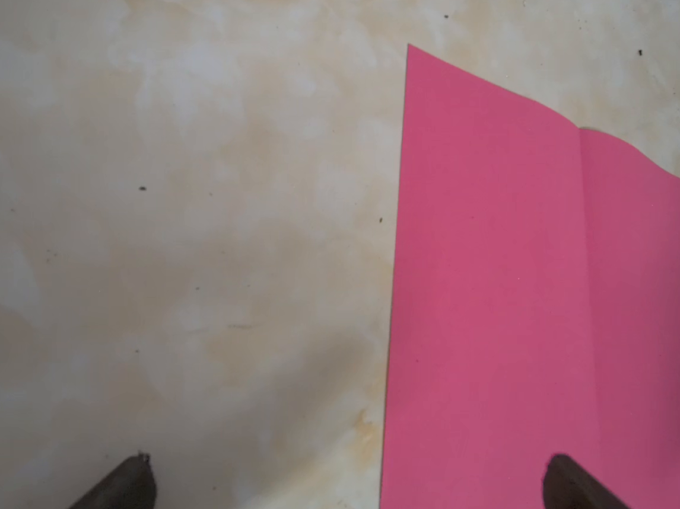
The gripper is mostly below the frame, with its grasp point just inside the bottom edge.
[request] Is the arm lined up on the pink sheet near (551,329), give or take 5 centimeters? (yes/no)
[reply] No.
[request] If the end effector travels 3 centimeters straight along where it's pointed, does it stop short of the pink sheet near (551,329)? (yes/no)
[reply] Yes.
